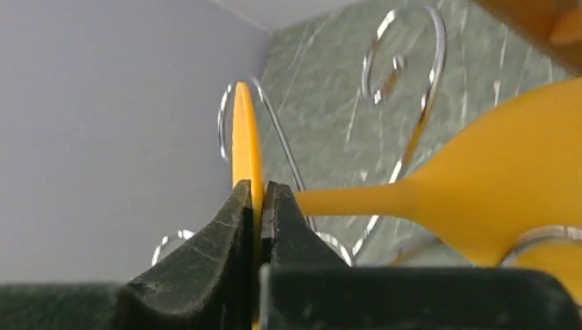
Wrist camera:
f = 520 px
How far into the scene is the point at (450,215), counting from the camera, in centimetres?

16.0 centimetres

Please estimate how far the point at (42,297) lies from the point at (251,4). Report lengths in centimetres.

92.2 centimetres

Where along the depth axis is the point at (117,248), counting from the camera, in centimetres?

84.6 centimetres

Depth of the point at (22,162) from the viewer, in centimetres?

75.9 centimetres

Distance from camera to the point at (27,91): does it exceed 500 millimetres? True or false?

True

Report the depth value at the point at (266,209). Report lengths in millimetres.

117 millimetres

